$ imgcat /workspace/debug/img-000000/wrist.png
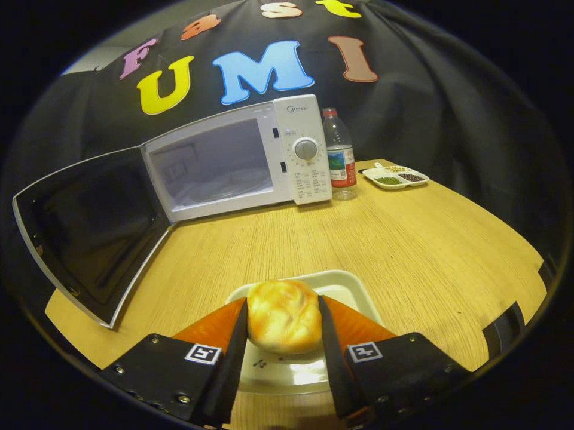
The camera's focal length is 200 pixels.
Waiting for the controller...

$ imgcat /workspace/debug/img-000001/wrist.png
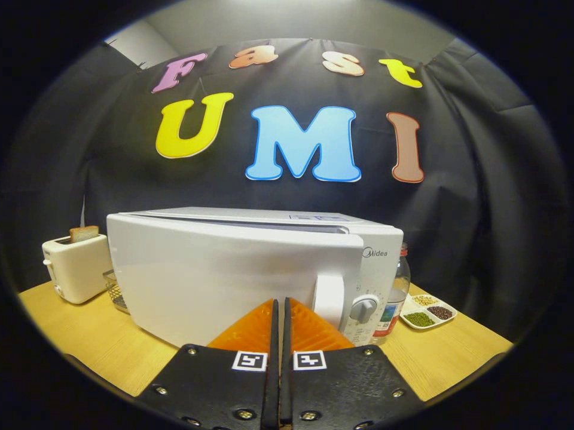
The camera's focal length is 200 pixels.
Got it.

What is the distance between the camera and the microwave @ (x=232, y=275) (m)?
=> That's 0.146 metres.
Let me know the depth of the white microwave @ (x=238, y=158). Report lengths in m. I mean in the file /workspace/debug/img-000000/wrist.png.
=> Roughly 0.387 metres from the viewpoint.
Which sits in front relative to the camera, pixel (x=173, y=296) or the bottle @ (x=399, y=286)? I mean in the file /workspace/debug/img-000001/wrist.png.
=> I'd say pixel (x=173, y=296).
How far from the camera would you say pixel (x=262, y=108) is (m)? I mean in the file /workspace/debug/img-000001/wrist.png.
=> About 0.561 metres from the camera.
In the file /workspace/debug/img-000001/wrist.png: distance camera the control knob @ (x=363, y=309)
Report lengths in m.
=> It's 0.187 metres away.
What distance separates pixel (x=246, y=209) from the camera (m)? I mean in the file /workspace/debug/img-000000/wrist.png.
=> 0.461 metres from the camera.
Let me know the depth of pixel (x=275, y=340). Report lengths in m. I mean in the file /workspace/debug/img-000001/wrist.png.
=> Approximately 0.079 metres.
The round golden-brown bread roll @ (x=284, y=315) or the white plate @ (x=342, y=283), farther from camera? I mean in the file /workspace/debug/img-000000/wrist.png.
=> The white plate is the more distant one.
